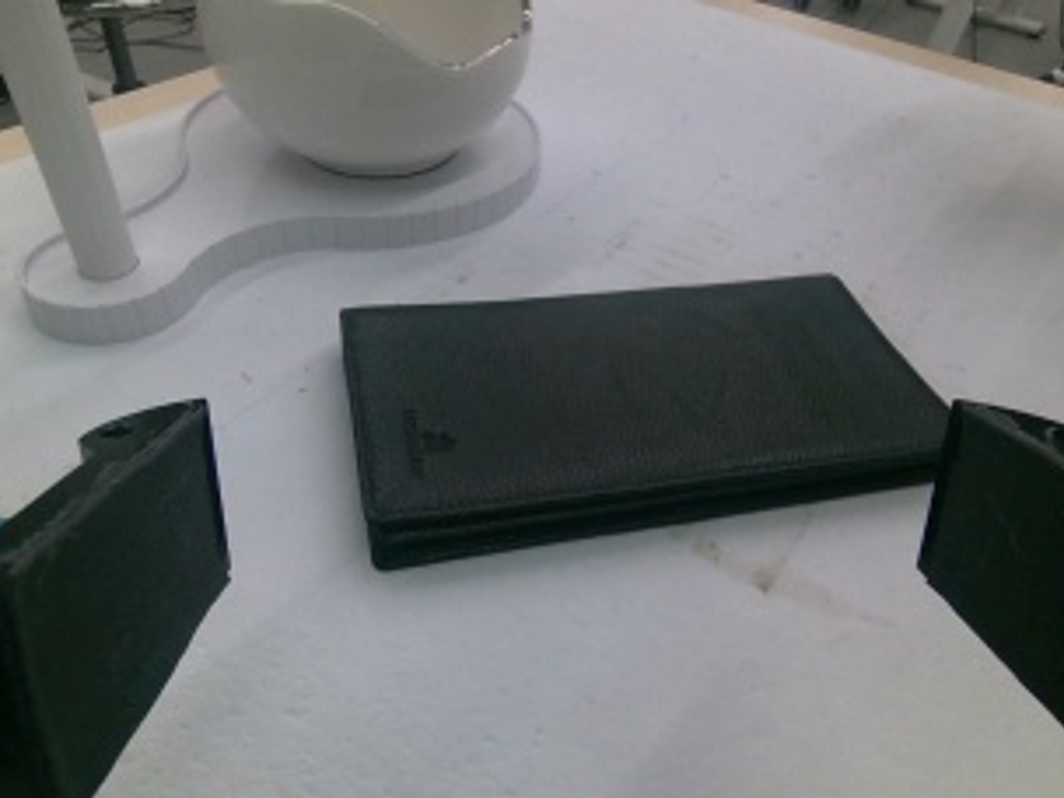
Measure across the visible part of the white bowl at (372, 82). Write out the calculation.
Physical span: about 11.5 cm
Edge pixels: (225, 87), (516, 87)
Span in the image = 516 - 225 = 291 px
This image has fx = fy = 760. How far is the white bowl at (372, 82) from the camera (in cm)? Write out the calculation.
Distance from the camera = focal length * physical span / span in the image = 760 * 11.5 / 291 = 30.0 cm
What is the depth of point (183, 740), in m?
0.17
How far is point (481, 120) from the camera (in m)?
0.32
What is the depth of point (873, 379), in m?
0.25
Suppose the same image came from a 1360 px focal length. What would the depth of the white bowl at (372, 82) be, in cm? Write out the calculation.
Distance from the camera = focal length * physical span / span in the image = 1360 * 11.5 / 291 = 53.7 cm
